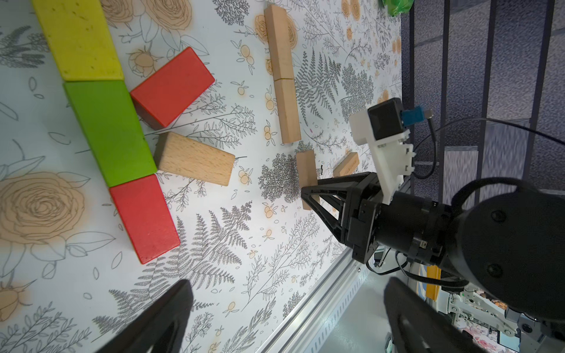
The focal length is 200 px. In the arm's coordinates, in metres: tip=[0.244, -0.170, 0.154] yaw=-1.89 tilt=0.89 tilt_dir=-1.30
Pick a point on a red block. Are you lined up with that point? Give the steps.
Red block: pixel (140, 202)
Going straight down, the gripper lands at: (184, 229)
Error right in the picture ≈ -0.039 m
Error up in the picture ≈ 0.031 m
Picture right, in the arm's axes = (cos(yaw), sin(yaw)) = (cos(-1.89), sin(-1.89)) = (-0.314, -0.949)
Picture up, in the arm's axes = (-sin(yaw), cos(yaw)) = (0.949, -0.314)
Move = error right · picture right + error up · picture up = -0.039 · (-0.314, -0.949) + 0.031 · (0.949, -0.314) = (0.042, 0.027) m
New position = tip + move = (0.244, -0.170) + (0.042, 0.027) = (0.286, -0.143) m
Length of the move = √(0.042² + 0.027²) = 0.050 m
Lined up (within 0.02 m)? 0.050 ≥ 0.02, so no
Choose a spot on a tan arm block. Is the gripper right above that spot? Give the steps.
Tan arm block: pixel (183, 156)
Going straight down, the gripper lands at: (184, 229)
Error right in the picture ≈ -0.010 m
Error up in the picture ≈ 0.063 m
Picture right, in the arm's axes = (cos(yaw), sin(yaw)) = (cos(-1.89), sin(-1.89)) = (-0.314, -0.949)
Picture up, in the arm's axes = (-sin(yaw), cos(yaw)) = (0.949, -0.314)
Move = error right · picture right + error up · picture up = -0.010 · (-0.314, -0.949) + 0.063 · (0.949, -0.314) = (0.063, -0.010) m
New position = tip + move = (0.244, -0.170) + (0.063, -0.010) = (0.307, -0.180) m
Length of the move = √(0.063² + (-0.010)²) = 0.064 m
Lined up (within 0.02 m)? 0.064 ≥ 0.02, so no
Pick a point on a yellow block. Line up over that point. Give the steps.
Yellow block: pixel (71, 20)
Going straight down, the gripper lands at: (184, 229)
Error right in the picture ≈ -0.070 m
Error up in the picture ≈ 0.132 m
Picture right, in the arm's axes = (cos(yaw), sin(yaw)) = (cos(-1.89), sin(-1.89)) = (-0.314, -0.949)
Picture up, in the arm's axes = (-sin(yaw), cos(yaw)) = (0.949, -0.314)
Move = error right · picture right + error up · picture up = -0.070 · (-0.314, -0.949) + 0.132 · (0.949, -0.314) = (0.147, 0.025) m
New position = tip + move = (0.244, -0.170) + (0.147, 0.025) = (0.391, -0.145) m
Length of the move = √(0.147² + 0.025²) = 0.149 m
Already lined up (within 0.02 m)? 0.149 ≥ 0.02, so no
